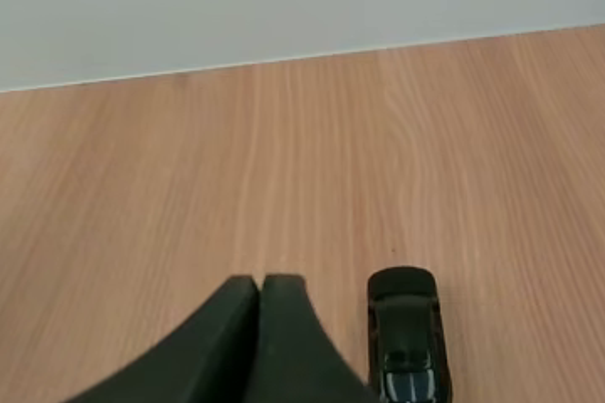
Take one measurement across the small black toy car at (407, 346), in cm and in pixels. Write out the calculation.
Actual size ≈ 2.8 cm
Edge pixels: (368, 352), (444, 341)
Apparent size = √((444 - 368)² + (352 - 341)²) = 77 px
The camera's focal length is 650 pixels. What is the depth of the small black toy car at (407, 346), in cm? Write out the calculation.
Distance = focal length × actual size / apparent size = 650 × 2.8 / 77 = 23.6 cm
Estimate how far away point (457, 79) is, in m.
0.395
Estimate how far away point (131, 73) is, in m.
0.443
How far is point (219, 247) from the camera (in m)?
0.304
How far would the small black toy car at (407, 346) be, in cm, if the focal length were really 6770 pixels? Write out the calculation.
Distance = focal length × actual size / apparent size = 6770 × 2.8 / 77 = 246.2 cm
